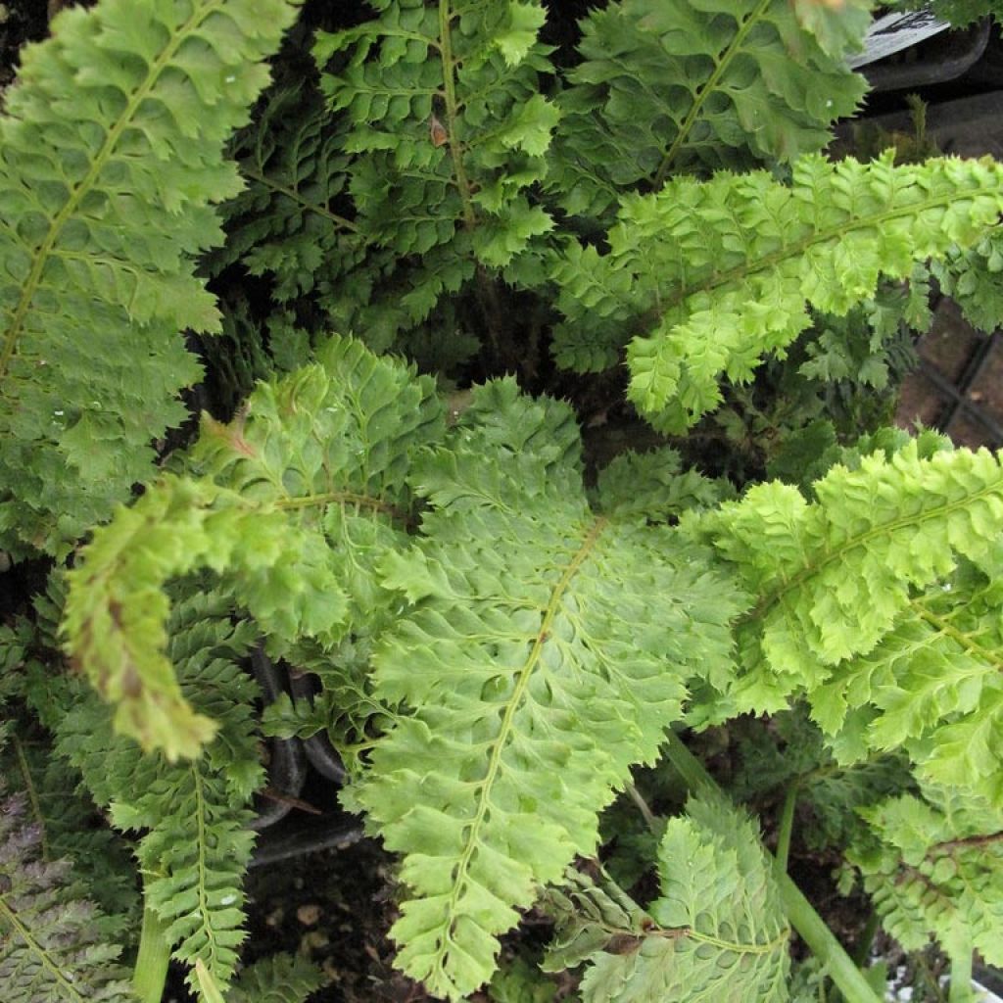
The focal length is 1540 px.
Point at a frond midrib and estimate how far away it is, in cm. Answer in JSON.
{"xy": [510, 717], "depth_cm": 58.4}
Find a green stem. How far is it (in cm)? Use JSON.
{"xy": [787, 827], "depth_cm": 76.0}
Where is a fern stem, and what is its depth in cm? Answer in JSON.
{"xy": [298, 198], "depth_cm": 69.0}
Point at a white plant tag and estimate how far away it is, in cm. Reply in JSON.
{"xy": [896, 34], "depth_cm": 72.5}
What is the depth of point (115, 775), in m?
0.648
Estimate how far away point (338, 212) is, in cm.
71.5
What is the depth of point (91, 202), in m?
0.567
